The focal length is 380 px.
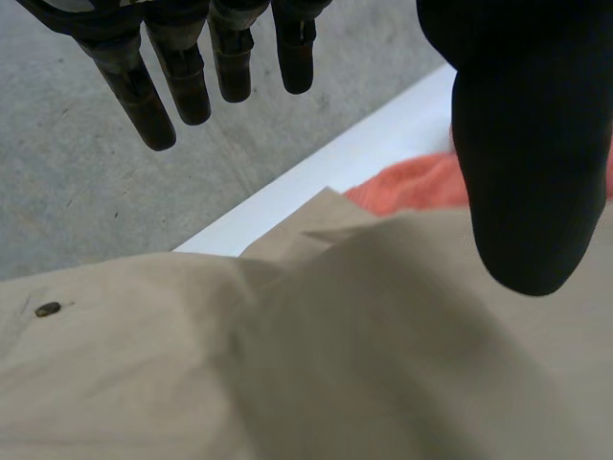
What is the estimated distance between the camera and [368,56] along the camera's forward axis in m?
0.747

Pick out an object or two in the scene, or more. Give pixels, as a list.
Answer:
- small dark button (48,309)

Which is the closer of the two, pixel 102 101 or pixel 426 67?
pixel 102 101

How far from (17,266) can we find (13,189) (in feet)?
0.375

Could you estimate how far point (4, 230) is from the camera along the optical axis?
0.531 m

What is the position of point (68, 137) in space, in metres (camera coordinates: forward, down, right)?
(0.544, -0.140, -0.349)

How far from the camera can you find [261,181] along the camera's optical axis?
69.6 centimetres

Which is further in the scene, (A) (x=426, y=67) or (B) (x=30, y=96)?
(A) (x=426, y=67)

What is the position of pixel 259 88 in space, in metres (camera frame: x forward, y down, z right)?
(0.659, -0.254, -0.085)

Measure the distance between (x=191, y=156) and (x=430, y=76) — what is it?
0.537m

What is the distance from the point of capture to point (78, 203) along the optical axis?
56.7 cm

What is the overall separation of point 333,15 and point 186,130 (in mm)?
352

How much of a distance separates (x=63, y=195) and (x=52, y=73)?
0.172 metres

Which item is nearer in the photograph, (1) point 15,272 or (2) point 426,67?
(1) point 15,272

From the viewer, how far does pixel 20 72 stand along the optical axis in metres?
0.504

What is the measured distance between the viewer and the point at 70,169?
0.553 m

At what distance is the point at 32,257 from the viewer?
553mm

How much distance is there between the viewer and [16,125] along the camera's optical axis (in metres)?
0.513
